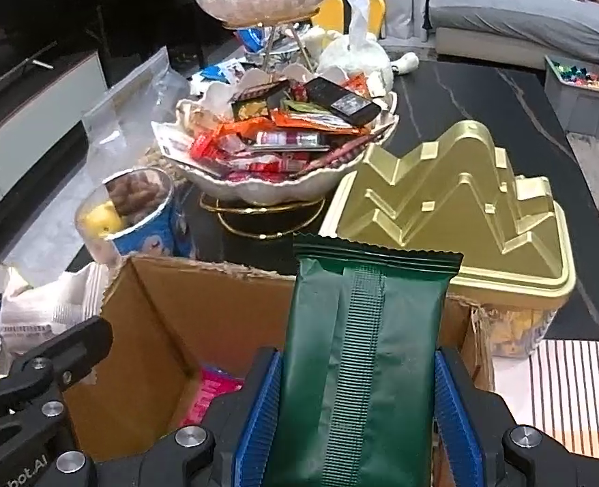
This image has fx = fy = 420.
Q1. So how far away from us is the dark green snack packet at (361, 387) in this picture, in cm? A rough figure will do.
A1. The camera is 11 cm from the dark green snack packet at (361, 387).

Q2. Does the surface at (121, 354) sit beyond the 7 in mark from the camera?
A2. Yep.

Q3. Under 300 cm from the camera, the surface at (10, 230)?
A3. Yep.

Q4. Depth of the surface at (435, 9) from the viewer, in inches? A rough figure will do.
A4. Around 59 in.

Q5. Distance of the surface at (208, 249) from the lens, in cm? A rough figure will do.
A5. Maybe 50 cm.

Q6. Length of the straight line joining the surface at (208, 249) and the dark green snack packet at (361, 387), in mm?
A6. ~410 mm

